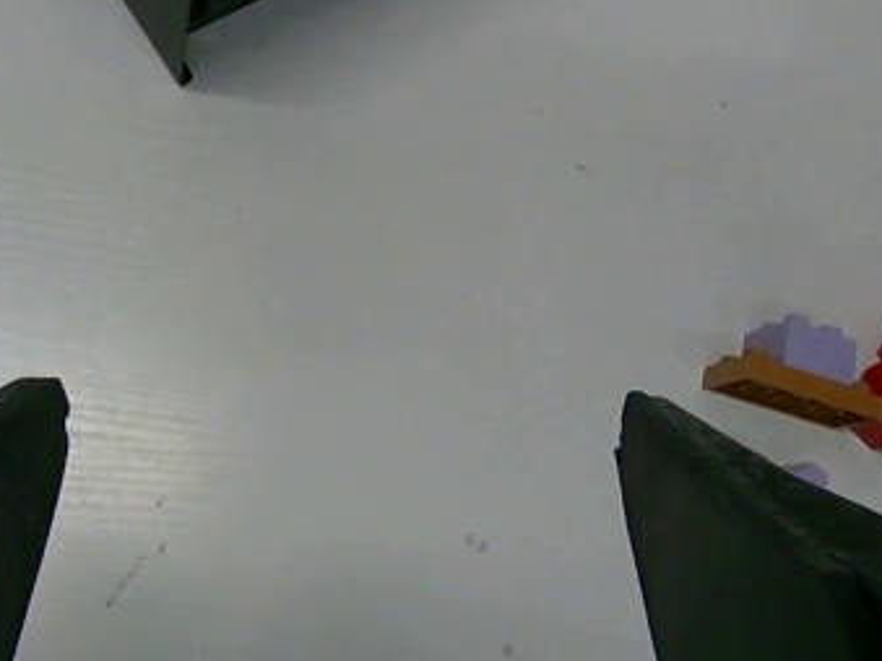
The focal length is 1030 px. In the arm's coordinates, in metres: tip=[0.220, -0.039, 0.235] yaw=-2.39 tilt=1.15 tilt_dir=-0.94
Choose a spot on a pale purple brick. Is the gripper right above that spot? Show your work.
Pale purple brick: pixel (820, 350)
Going straight down, the gripper lands at: (204, 498)
Offset right in the image ≈ 0.236 m
Offset up in the image ≈ 0.060 m
Image right, in the arm's axes = (cos(yaw), sin(yaw)) = (cos(-2.39), sin(-2.39)) = (-0.731, -0.683)
Image up, in the arm's axes = (-sin(yaw), cos(yaw)) = (0.683, -0.731)
Move = offset right * image right + offset up * image up = 0.236 * (-0.731, -0.683) + 0.060 * (0.683, -0.731) = (-0.132, -0.205) m
Goal = tip + move = (0.220, -0.039) + (-0.132, -0.205) = (0.088, -0.244) m
Distance to move = sqrt((-0.132)^2 + (-0.205)^2) = 0.244 m
Lined up (within 0.02 m)? 0.244 >= 0.02, so no
